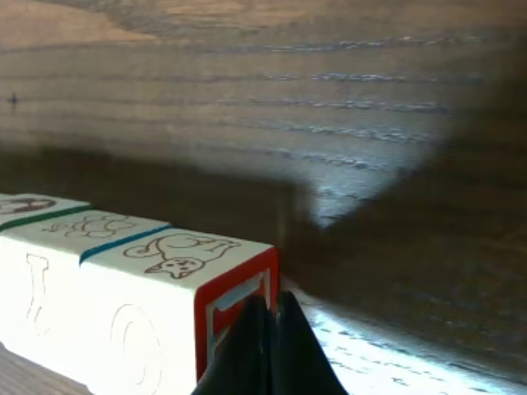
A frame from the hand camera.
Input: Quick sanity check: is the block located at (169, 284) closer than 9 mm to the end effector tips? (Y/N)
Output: N
